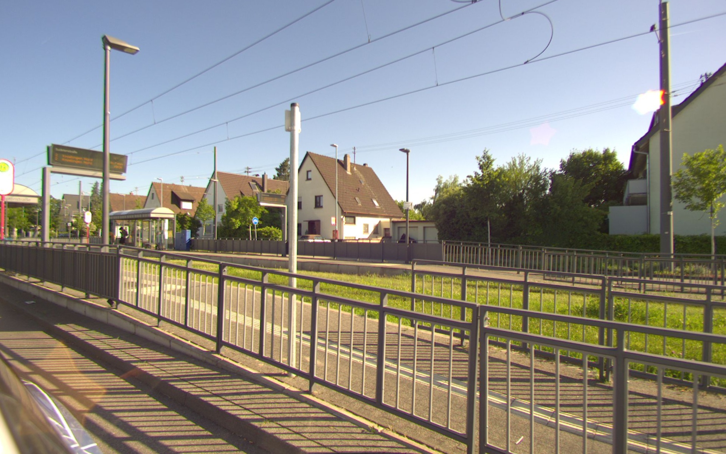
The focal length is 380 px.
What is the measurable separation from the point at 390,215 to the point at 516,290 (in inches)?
1354

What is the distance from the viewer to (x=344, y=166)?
143 feet

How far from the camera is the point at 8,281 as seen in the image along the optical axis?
9.88 m

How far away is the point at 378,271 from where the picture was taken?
1316 cm

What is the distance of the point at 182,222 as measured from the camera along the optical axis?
4935 centimetres

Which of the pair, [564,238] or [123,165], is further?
[564,238]

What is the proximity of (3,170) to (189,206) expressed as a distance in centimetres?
5371

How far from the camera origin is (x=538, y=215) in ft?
68.5

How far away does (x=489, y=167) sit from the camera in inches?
785

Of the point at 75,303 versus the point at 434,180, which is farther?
the point at 434,180

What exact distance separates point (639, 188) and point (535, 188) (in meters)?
5.87

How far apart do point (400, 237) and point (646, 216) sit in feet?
64.9

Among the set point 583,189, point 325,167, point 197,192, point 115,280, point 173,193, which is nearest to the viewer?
point 115,280

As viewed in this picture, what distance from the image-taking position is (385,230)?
41919mm

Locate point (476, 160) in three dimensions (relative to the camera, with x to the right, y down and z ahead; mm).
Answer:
(6310, -3371, 19985)

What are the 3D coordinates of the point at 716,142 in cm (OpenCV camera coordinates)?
(1964, -446, 2064)

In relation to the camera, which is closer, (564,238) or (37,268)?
(37,268)

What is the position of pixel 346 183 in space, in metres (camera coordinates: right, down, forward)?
(-1.24, -4.51, 41.74)

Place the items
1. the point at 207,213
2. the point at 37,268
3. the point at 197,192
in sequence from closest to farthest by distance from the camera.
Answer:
the point at 37,268 → the point at 207,213 → the point at 197,192

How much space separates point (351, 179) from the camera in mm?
43116

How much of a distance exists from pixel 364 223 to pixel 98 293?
3435cm

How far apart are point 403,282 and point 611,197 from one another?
32.0 metres

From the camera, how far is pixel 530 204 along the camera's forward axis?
21.4 m
